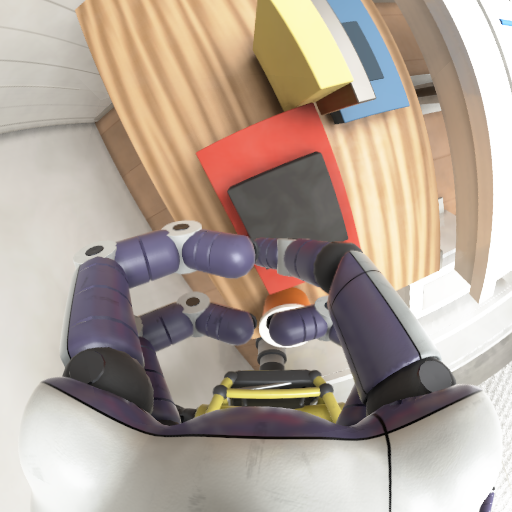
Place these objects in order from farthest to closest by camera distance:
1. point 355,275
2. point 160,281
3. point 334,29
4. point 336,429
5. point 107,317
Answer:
point 160,281 > point 334,29 > point 355,275 > point 107,317 > point 336,429

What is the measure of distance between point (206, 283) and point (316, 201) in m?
1.28

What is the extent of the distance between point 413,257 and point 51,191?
1.21 metres

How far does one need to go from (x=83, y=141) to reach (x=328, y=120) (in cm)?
121.0

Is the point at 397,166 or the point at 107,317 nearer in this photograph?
the point at 107,317

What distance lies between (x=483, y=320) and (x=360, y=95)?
7.155ft

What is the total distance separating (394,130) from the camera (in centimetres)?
30.2

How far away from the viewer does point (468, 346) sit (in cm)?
113.2

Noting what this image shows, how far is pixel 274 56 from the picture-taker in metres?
0.19

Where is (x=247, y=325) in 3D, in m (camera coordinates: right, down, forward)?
(-0.006, 0.047, 0.151)

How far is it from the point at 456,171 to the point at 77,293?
551mm

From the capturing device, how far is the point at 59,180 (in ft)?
2.26

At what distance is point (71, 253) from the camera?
2.273 ft

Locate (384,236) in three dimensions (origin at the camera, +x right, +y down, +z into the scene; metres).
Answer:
(0.250, -0.038, 0.399)

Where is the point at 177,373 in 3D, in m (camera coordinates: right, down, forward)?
(-0.401, 0.601, 1.026)

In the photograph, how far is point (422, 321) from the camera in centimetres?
104.7

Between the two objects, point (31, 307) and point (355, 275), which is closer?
point (355, 275)

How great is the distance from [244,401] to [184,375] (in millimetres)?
554

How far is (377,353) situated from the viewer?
5.9 cm

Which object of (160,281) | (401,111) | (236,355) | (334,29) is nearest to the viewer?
(334,29)

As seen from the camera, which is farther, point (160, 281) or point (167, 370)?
point (160, 281)

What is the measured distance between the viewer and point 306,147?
0.841 ft

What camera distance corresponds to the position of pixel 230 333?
14.7 centimetres
